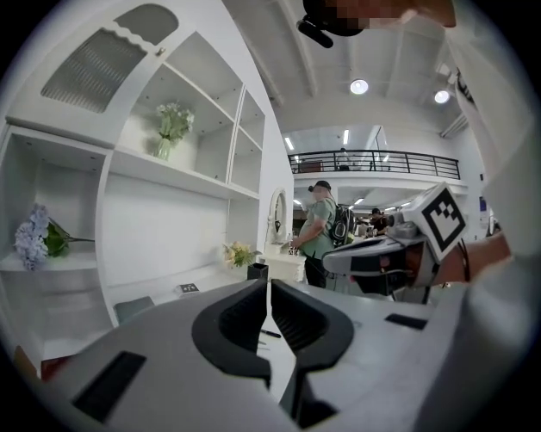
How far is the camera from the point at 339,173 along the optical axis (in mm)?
3836

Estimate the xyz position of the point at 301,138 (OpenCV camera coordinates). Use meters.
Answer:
(1.271, -3.220, 4.831)

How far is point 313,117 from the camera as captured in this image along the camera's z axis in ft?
13.127

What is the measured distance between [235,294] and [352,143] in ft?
21.460

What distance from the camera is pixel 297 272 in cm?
119.5

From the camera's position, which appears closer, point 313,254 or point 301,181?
point 313,254

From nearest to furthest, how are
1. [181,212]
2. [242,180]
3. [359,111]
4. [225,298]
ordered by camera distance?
[225,298] → [181,212] → [242,180] → [359,111]

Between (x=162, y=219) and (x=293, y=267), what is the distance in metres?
1.126

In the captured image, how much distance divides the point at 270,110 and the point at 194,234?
1.808 meters

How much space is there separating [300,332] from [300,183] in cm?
453.1

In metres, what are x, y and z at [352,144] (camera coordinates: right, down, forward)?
(3.515, -3.062, 4.608)

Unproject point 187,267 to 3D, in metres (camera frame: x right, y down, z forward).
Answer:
(-0.442, 0.275, 0.597)

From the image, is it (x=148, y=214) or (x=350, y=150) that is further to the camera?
(x=350, y=150)

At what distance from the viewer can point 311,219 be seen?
1.377m

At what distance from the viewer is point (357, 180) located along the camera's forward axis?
3.683 metres

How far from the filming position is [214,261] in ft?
2.563

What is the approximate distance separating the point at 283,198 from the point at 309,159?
3235 millimetres

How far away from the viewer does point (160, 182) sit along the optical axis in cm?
43.4

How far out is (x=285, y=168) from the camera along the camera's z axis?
6.846 feet

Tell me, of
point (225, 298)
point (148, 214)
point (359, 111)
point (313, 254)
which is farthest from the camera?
point (359, 111)

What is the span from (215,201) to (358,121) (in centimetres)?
552.7

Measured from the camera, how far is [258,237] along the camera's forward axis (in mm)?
805
